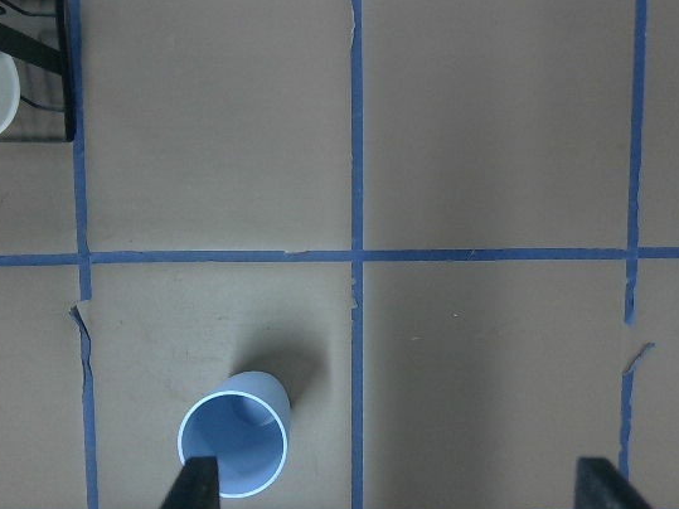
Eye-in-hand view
Could you work out the distance between the surface at (551,376) and the surface at (306,80) in inches? Return JSON. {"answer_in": 13.3}
How far from the surface at (108,98) is the surface at (176,468) in inches? Return JSON. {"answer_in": 13.1}
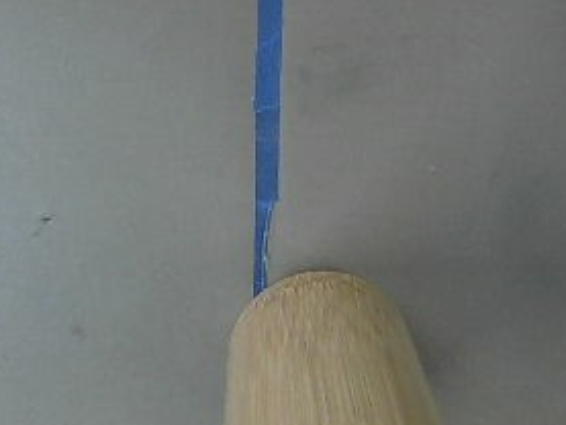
Could you work out the distance between the surface at (229,282) and the surface at (274,58) in inches? Return JSON. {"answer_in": 3.9}
How far from the surface at (507,421) is the surface at (225,199) in inches? Return JSON. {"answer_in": 6.6}
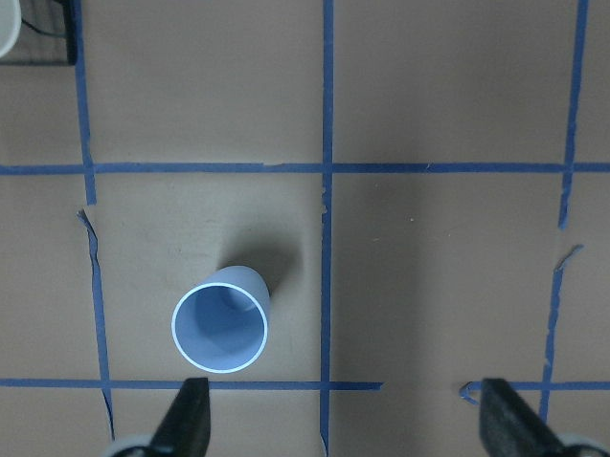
Could you work out the distance between the surface at (79,131) and the surface at (259,49) in inches? Return JSON. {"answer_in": 7.8}
How far from the surface at (63,62) is the surface at (45,388) in inches? Return JSON. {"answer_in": 13.8}
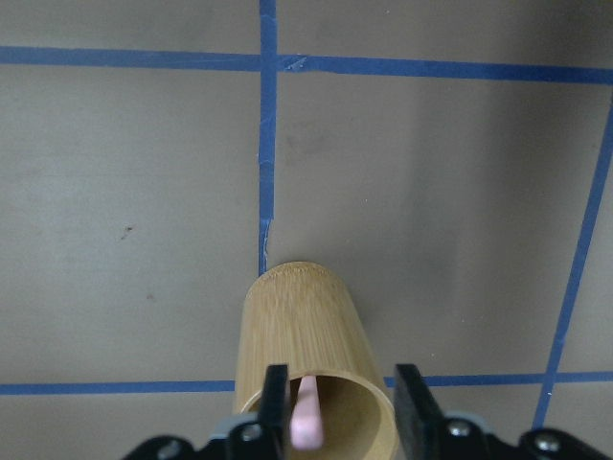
Could you work out the distance between the surface at (488,192) and the surface at (533,302) in inches? Return JSON. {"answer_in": 4.0}
How far from the surface at (77,119) is the surface at (401,126) in inches? Return JSON. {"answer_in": 8.1}
